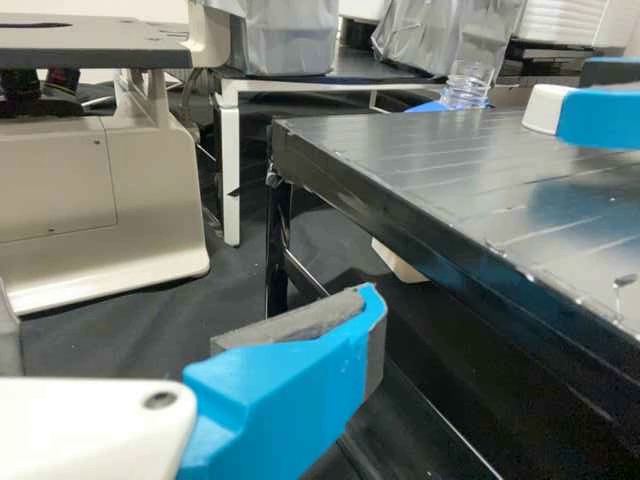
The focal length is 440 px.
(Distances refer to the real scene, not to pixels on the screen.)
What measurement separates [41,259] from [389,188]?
0.916 ft

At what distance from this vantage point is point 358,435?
264mm

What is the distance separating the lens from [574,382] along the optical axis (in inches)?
4.93

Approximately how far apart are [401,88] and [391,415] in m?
0.313

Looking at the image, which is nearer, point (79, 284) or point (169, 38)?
point (169, 38)

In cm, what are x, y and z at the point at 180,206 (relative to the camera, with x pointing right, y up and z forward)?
(-11.5, 2.8, 36.1)

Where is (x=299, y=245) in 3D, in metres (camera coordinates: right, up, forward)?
(-0.020, -0.005, 0.433)

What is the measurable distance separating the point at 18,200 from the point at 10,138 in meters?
0.042

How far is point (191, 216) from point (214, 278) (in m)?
0.058

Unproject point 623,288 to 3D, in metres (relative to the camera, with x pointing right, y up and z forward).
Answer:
(0.088, -0.014, 0.128)

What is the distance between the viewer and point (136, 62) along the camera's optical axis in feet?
0.878

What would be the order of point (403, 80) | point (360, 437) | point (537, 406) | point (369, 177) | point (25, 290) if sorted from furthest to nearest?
point (403, 80) > point (25, 290) > point (537, 406) > point (360, 437) > point (369, 177)

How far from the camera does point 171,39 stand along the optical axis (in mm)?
307

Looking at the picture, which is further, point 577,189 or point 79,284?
point 79,284

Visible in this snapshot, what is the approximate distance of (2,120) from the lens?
1.000ft

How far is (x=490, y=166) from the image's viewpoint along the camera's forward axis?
21.8 centimetres

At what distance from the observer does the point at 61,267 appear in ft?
1.106

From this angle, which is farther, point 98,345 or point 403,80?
point 403,80

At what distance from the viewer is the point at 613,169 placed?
23.2 centimetres

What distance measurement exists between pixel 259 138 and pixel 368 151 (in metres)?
0.491

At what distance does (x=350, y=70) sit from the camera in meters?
0.442

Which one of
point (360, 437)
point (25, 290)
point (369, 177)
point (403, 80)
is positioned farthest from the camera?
point (403, 80)

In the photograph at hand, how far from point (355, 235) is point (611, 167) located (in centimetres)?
25.3
